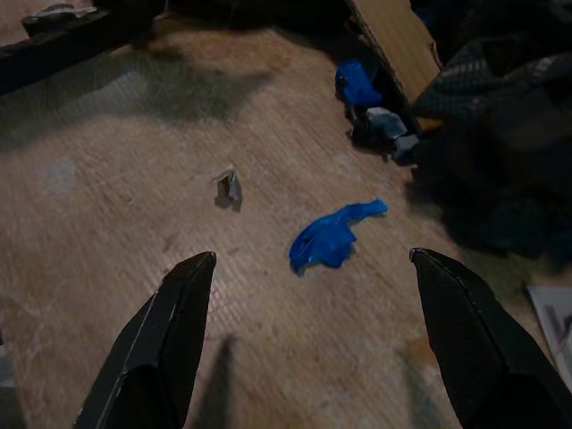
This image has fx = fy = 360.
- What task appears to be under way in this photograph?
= The gripper appears to be approaching debris on a worn surface, possibly to pick it up.
- Seen from the camera, which is farther off, pixel (473,257) or pixel (369,39)?
= pixel (369,39)
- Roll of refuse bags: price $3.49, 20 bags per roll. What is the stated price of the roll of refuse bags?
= The stated price of the roll of refuse bags is $3.49.
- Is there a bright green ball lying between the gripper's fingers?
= No, there is no green ball between the gripper's fingers.
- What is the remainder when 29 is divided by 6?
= The remainder is 5.
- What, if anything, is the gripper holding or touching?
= The gripper does not appear to be holding anything.
- Which one is more in the foreground, pixel (53,23) or the blue scrap at (333,239)?
= blue scrap at (333,239)
- What is the true 3D distance from the blue scrap at (333,239) to pixel (492,314) in cm? Roughly is fine.
= 9
- Pixel (492,314) or pixel (383,239): which one is farther away from the camera?
= pixel (383,239)
